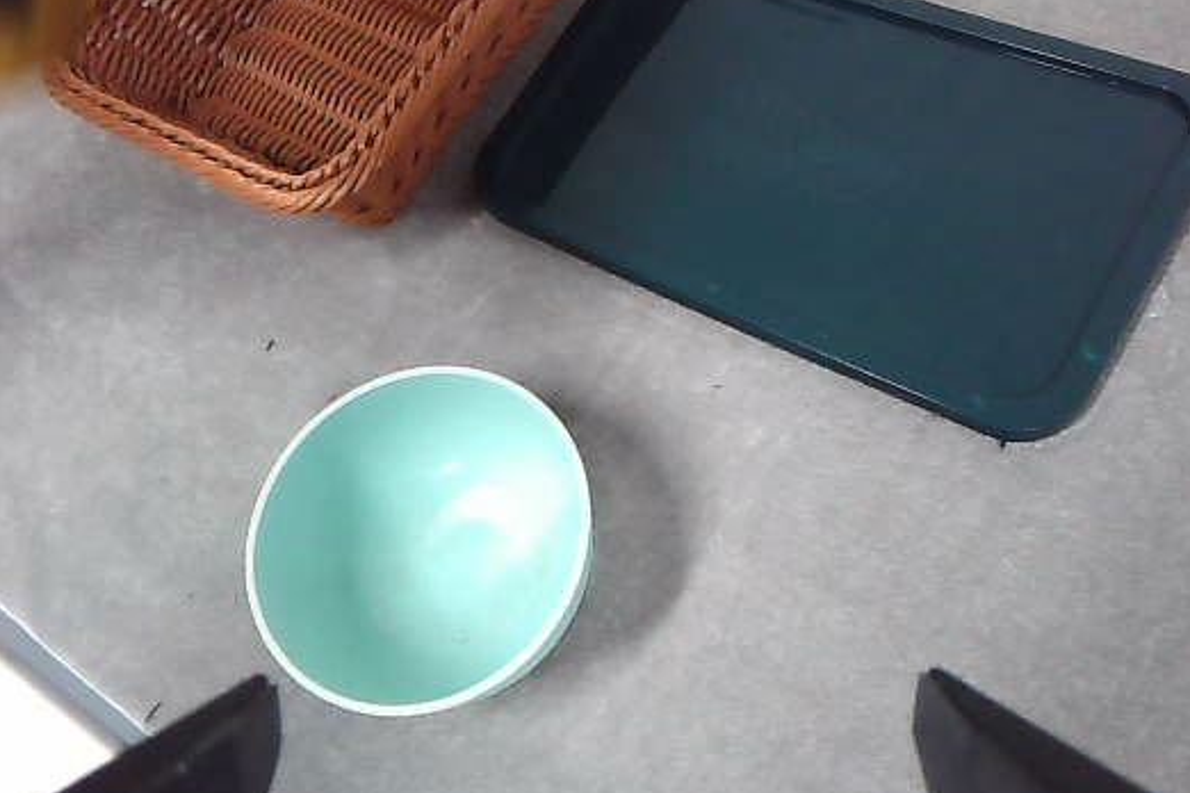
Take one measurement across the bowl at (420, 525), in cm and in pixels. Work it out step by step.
Physical size ≈ 12.0 cm
Edges: (419, 368), (419, 712)
Size in the image = 712 − 368 = 344 px
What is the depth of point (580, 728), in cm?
35.8
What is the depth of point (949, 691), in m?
0.11
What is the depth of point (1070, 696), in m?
0.33
